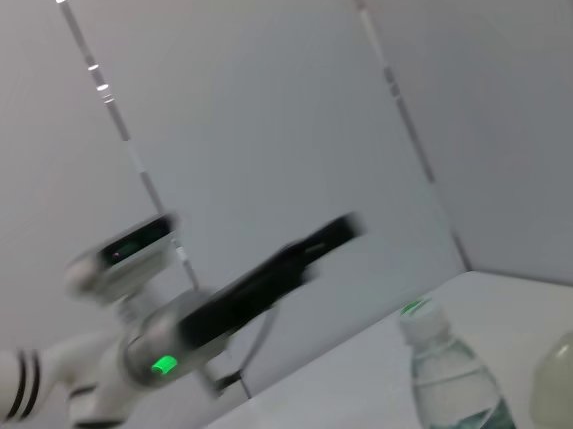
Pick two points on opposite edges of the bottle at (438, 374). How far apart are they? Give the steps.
Physical span ≈ 5.1 cm
Edges: (411, 386), (480, 358)
Apparent span = √((480 - 411)² + (386 - 358)²) = 74 px
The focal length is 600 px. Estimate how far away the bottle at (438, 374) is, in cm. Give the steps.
Distance = focal length × physical span / apparent span = 600 × 5.1 / 74 = 41.4 cm
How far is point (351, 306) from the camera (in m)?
0.951
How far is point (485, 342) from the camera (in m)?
0.731
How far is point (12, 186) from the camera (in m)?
0.796
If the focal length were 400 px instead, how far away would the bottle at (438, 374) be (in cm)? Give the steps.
Distance = focal length × physical span / apparent span = 400 × 5.1 / 74 = 27.6 cm
